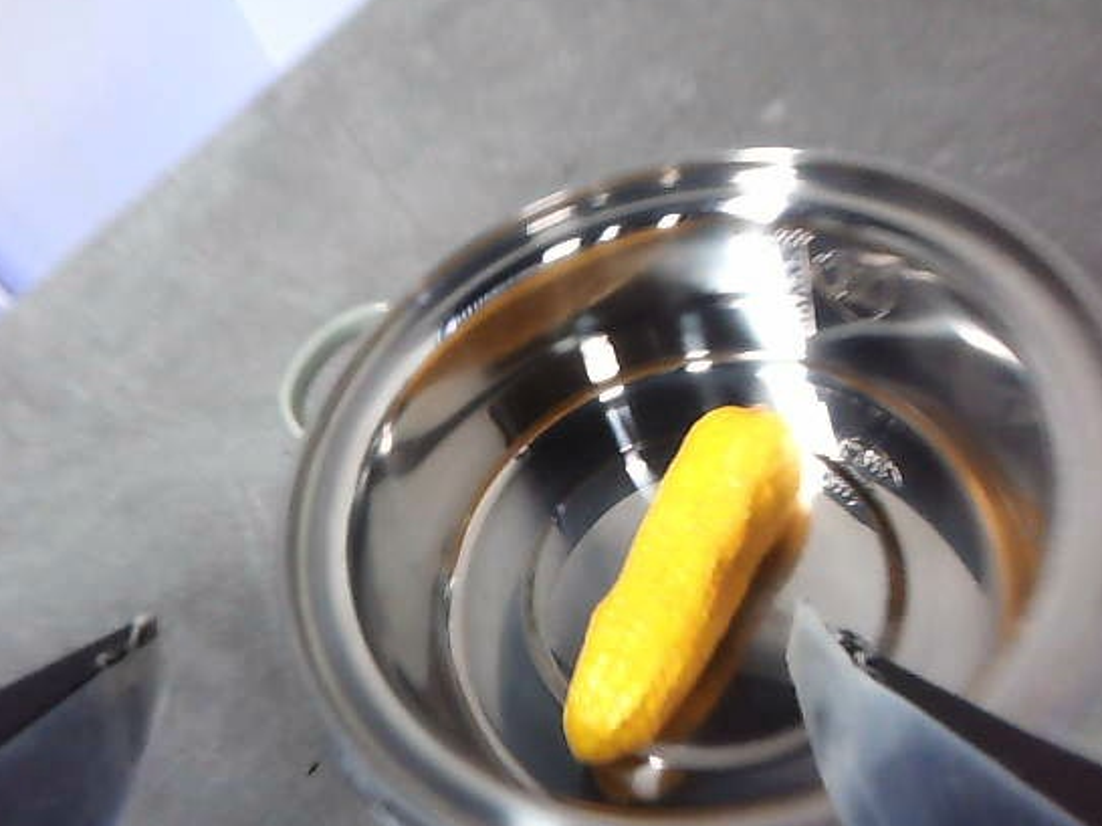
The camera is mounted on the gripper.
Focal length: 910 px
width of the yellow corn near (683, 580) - 4.0 cm
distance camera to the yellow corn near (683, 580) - 28.0 cm
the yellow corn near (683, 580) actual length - 12.7 cm
